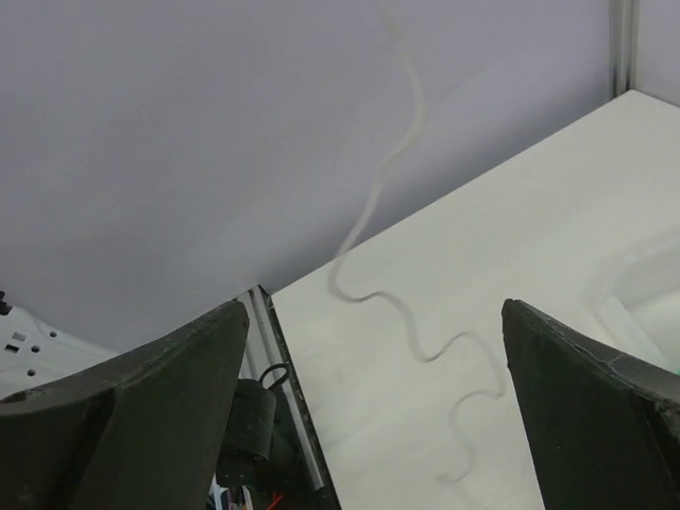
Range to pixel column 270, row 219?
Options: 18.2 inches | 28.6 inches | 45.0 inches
28.6 inches
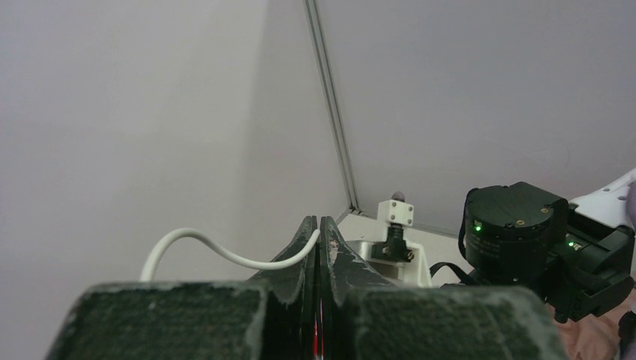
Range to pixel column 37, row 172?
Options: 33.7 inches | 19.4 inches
19.4 inches
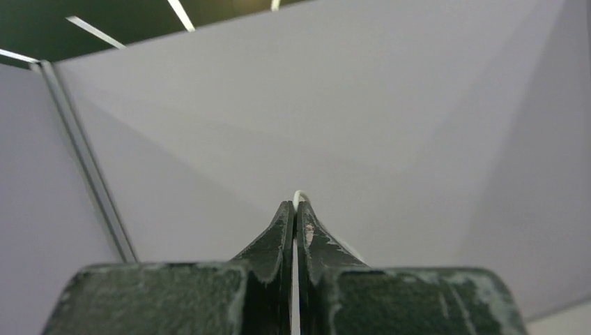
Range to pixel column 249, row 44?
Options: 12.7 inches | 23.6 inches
23.6 inches
